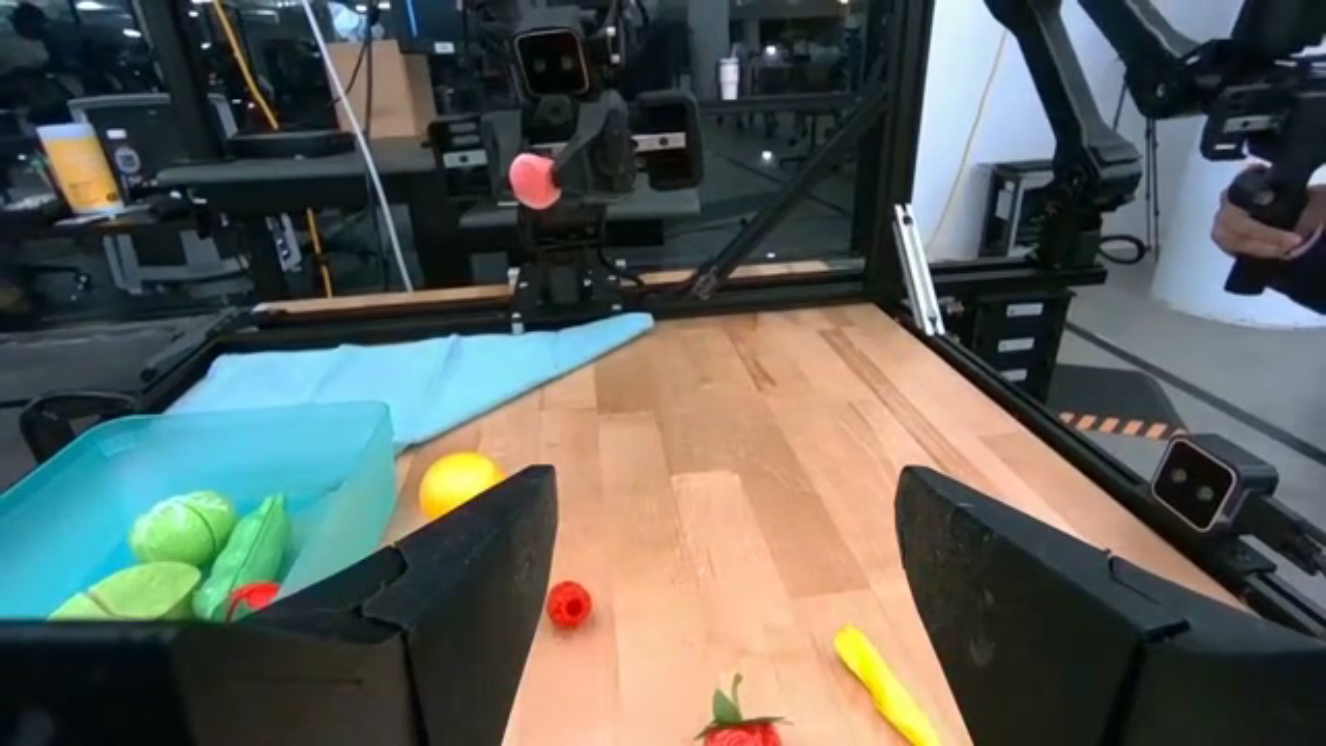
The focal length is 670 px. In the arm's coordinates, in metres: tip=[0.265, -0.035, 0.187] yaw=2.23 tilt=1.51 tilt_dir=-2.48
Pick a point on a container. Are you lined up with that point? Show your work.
Container: at (311, 452)
Going straight down, the gripper lands: below the picture
Offset right in the picture: about -0.259 m
Offset up in the picture: about 0.298 m
Picture right, in the arm's axes = (cos(yaw), sin(yaw)) = (cos(2.23), sin(2.23)) = (-0.612, 0.790)
Picture up, in the arm's axes = (-sin(yaw), cos(yaw)) = (-0.790, -0.612)
Move = offset right * picture right + offset up * picture up = -0.259 * (-0.612, 0.790) + 0.298 * (-0.790, -0.612) = (-0.077, -0.387) m
New position = tip + move = (0.265, -0.035) + (-0.077, -0.387) = (0.188, -0.422) m
Distance to move = sqrt((-0.077)^2 + (-0.387)^2) = 0.395 m
Lined up (within 0.02 m)? 0.395 >= 0.02, so no
